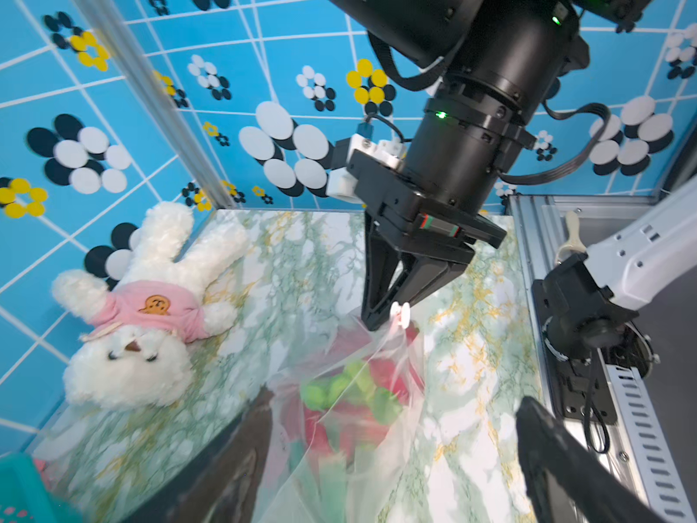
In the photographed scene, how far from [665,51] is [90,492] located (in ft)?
3.221

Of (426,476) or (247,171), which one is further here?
(247,171)

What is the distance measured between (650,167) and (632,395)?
1.375 ft

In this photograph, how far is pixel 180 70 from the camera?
23.55 inches

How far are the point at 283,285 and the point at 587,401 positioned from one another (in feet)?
1.642

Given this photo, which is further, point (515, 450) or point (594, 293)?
point (515, 450)

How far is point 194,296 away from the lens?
544 mm

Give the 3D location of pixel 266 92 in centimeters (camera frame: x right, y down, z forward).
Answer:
(-15.6, -31.1, 58.5)

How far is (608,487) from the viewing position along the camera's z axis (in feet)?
0.186

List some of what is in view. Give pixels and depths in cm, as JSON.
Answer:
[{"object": "small white slider", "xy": [400, 314], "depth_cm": 19.4}]

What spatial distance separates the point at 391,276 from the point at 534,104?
12.9 cm

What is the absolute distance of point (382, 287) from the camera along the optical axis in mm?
208

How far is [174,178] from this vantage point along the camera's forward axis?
2.304ft

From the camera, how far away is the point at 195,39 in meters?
0.548

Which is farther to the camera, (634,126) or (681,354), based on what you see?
(634,126)

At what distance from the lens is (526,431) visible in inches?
3.29

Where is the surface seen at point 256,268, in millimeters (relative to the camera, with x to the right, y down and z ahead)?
(-179, 10, 625)

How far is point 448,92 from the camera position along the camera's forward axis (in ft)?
0.489
